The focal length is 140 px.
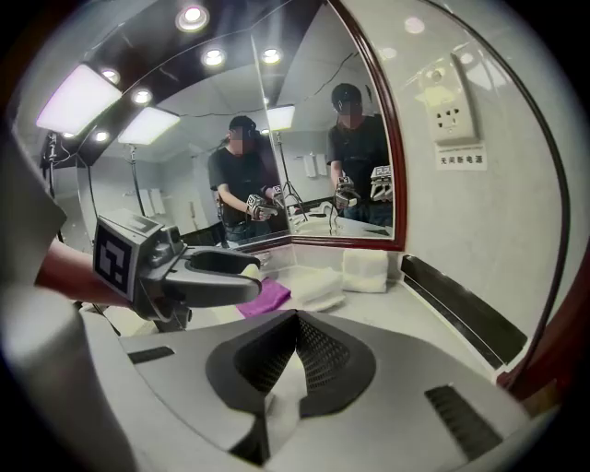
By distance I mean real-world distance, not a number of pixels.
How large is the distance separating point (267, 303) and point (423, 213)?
457mm

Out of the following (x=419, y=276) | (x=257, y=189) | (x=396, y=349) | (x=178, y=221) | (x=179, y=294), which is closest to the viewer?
(x=396, y=349)

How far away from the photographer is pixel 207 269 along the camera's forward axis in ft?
0.595

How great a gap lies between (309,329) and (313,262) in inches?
17.01

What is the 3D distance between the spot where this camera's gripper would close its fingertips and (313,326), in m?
0.033

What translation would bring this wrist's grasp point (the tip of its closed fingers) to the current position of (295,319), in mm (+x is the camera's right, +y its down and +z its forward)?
(6, 9, -8)

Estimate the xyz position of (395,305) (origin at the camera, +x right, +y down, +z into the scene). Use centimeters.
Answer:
(24.7, 16.5, 28.2)

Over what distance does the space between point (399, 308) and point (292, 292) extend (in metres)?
0.272

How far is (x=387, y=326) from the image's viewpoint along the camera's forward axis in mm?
239

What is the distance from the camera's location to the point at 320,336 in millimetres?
71

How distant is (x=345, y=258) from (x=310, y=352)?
1.104 ft

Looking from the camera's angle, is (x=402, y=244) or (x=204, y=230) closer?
(x=402, y=244)

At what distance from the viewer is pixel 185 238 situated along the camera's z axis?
186.1cm

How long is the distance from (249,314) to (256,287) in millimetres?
270

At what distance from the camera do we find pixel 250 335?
0.201ft

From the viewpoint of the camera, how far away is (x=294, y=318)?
0.098 m

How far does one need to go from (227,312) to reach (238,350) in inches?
16.60

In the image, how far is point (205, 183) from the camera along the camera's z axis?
1913 millimetres

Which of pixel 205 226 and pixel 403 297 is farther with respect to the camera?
pixel 205 226

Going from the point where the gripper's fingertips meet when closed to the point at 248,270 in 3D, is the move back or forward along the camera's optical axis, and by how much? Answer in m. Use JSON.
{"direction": "forward", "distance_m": 0.083}

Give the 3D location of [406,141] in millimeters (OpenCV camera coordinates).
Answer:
(246, -220, 224)

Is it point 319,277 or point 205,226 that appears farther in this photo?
point 205,226

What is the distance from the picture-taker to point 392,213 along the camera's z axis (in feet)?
1.041

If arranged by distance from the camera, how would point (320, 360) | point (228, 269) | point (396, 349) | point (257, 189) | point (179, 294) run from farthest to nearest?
point (257, 189) > point (228, 269) > point (179, 294) > point (320, 360) > point (396, 349)

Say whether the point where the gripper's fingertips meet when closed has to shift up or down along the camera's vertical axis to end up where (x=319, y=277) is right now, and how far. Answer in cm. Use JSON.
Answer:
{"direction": "down", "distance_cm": 5.1}

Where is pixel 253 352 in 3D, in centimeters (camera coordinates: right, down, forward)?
(-2.1, 5.5, 5.4)

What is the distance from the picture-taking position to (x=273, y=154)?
17.24 inches
